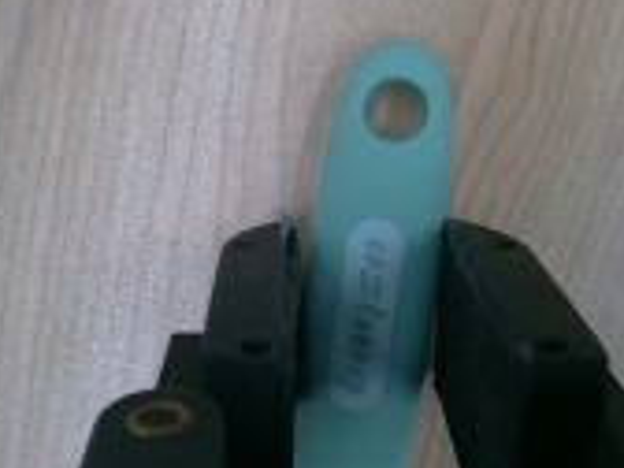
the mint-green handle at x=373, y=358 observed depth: 92 mm
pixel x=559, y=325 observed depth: 74 mm
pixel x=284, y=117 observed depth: 108 mm
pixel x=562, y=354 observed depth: 70 mm
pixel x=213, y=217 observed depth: 110 mm
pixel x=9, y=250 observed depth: 111 mm
